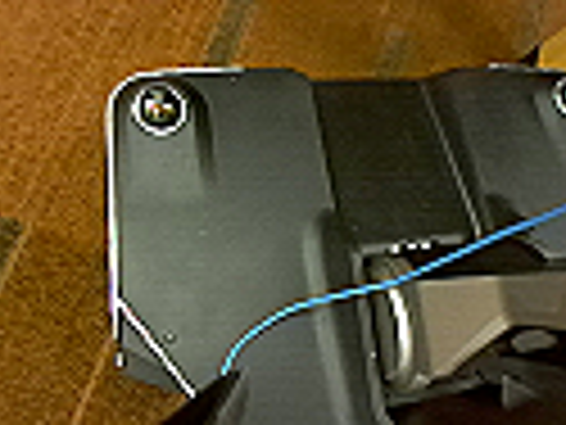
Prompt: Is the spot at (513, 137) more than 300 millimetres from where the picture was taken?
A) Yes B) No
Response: A

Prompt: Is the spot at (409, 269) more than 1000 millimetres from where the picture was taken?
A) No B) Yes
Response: A

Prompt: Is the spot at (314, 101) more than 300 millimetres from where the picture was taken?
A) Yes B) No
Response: A

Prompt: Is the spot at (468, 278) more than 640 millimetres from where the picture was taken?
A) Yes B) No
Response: B

